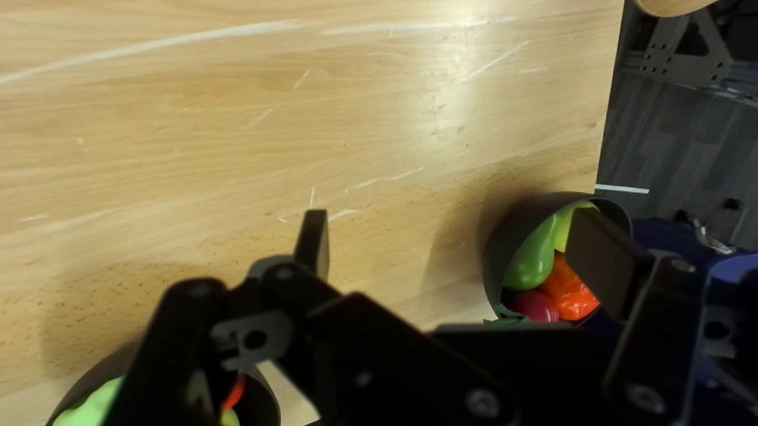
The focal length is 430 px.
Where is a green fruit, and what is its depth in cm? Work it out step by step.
Position in the image: (530, 267)
Opposite edges: (514, 290), (555, 231)
Size in pixels = √((555 - 514)² + (290 - 231)²) = 72 px
Actual size ≈ 7.2 cm
Distance = focal length · actual size / size in pixels = 430 · 7.2 / 72 = 43.0 cm
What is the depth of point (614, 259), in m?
0.131
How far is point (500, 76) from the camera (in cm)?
38.9
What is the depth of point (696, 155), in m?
1.912
